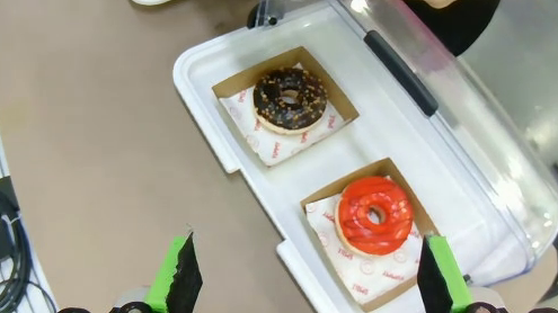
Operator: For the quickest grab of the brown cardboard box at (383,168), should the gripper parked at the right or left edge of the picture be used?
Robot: Right.
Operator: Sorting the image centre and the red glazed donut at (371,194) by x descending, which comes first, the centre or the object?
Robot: The object.
